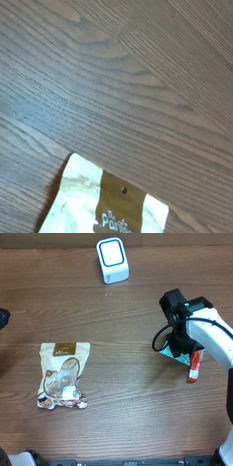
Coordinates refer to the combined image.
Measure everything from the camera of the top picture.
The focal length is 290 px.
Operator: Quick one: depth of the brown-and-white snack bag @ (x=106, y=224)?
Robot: The estimated depth of the brown-and-white snack bag @ (x=106, y=224) from the camera is 306 mm.
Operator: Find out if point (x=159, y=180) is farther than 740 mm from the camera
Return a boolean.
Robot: false
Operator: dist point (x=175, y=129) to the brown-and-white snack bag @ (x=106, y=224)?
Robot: Measured point to point, point (x=175, y=129) and the brown-and-white snack bag @ (x=106, y=224) are 140 mm apart.
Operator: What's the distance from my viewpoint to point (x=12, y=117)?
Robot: From where the picture was taken, point (x=12, y=117) is about 258 mm away.
